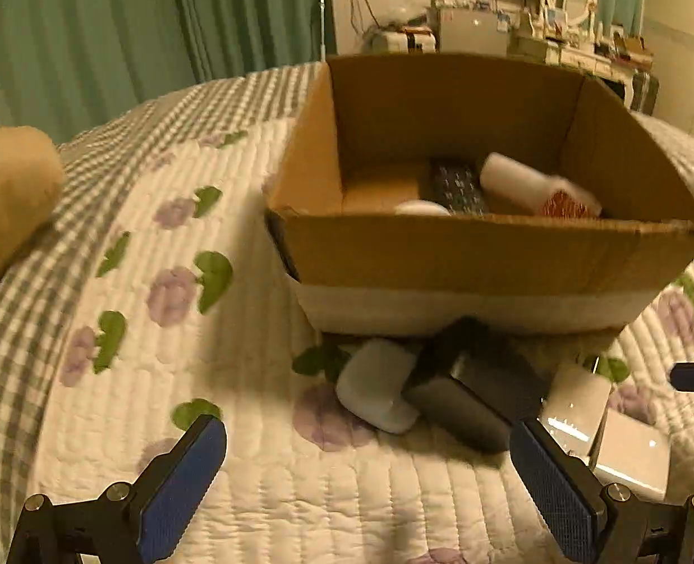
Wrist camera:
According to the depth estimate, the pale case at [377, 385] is 0.174 m from the camera.
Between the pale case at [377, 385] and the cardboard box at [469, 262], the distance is 0.082 m.
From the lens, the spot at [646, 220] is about 0.158 m away.
